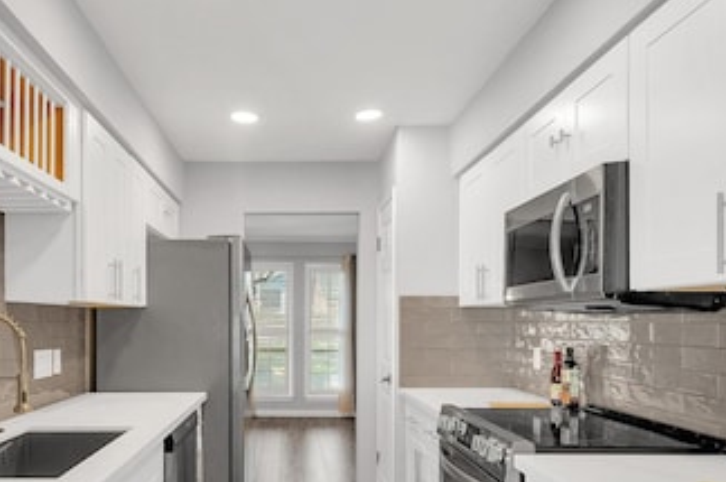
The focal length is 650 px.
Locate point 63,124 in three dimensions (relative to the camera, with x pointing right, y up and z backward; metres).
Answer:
(-1.11, 0.43, -2.36)

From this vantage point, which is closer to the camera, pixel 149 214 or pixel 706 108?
pixel 706 108

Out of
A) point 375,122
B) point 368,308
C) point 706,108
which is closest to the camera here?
point 706,108

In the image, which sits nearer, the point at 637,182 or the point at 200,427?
the point at 637,182

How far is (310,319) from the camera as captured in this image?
29.2 ft

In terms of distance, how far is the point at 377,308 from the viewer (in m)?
4.74

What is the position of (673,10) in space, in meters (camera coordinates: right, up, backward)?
(0.79, 0.58, -1.89)

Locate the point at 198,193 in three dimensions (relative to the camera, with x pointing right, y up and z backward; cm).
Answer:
(-123, 34, -479)

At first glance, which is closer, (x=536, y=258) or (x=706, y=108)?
(x=706, y=108)

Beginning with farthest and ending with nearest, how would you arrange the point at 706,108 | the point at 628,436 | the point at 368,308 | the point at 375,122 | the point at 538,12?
the point at 368,308 > the point at 375,122 > the point at 538,12 > the point at 628,436 > the point at 706,108

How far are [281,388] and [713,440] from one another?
723 centimetres

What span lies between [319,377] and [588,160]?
699cm

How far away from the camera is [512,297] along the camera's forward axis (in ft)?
9.15

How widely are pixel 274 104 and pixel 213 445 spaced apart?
1900 millimetres

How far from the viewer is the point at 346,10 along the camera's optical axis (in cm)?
263

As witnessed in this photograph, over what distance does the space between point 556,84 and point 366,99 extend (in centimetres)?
127

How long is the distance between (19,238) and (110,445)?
973 mm

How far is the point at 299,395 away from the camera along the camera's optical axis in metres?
8.75

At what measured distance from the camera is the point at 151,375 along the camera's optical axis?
134 inches

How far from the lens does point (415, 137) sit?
413cm

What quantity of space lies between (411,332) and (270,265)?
17.0 feet

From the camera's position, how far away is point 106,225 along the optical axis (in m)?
2.75

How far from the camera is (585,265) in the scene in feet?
7.00
